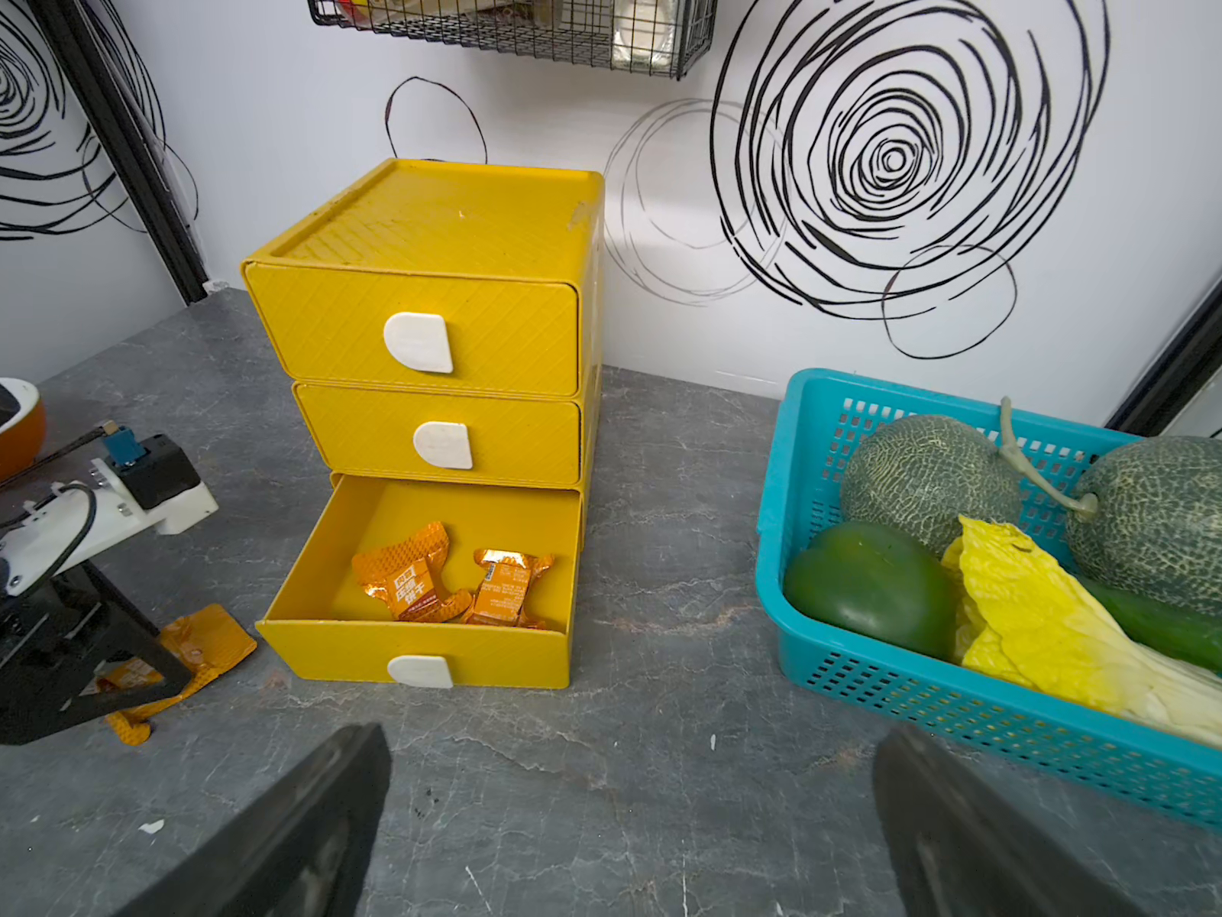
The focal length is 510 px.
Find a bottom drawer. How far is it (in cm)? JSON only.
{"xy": [331, 632], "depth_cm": 30.6}
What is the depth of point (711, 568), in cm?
42.8
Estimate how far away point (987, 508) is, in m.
0.34
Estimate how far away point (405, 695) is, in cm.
34.3
